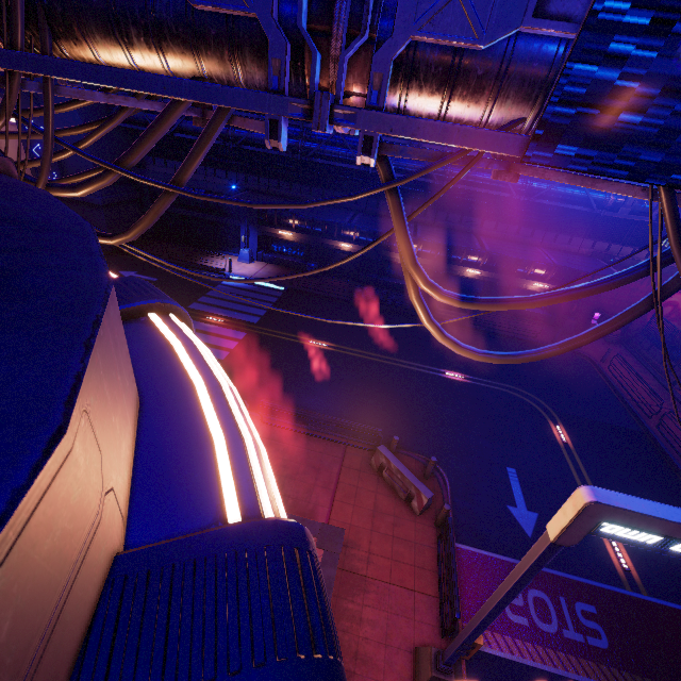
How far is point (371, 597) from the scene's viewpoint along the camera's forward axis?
9.38 meters

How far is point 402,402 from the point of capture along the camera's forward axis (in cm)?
1675

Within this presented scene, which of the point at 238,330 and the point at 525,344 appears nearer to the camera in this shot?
the point at 238,330

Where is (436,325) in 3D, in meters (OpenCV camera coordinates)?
(1.61, -0.26, 5.69)

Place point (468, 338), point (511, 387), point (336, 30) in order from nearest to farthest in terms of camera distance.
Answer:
point (336, 30), point (511, 387), point (468, 338)

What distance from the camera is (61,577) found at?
2.57 feet

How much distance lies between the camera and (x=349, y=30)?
3.60m

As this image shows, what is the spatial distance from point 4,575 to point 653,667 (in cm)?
1493

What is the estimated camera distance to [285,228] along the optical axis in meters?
28.0

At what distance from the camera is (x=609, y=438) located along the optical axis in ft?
54.8

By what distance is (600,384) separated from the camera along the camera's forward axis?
20.8m

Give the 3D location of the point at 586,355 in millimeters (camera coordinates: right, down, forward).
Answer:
(16933, 1061, 23406)

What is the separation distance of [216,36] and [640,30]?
4118mm

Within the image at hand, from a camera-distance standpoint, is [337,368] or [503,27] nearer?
[503,27]

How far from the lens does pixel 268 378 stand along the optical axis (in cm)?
1684

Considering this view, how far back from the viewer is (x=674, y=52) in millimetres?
2697

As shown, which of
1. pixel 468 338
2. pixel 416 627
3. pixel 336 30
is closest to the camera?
pixel 336 30

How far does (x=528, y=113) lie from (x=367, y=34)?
1942 millimetres

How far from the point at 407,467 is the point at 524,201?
21442 mm

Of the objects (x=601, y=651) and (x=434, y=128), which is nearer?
(x=434, y=128)

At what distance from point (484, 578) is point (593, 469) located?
8.11m

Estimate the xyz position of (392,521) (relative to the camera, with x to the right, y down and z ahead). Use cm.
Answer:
(171, 602, 1130)

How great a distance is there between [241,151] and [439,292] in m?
25.8
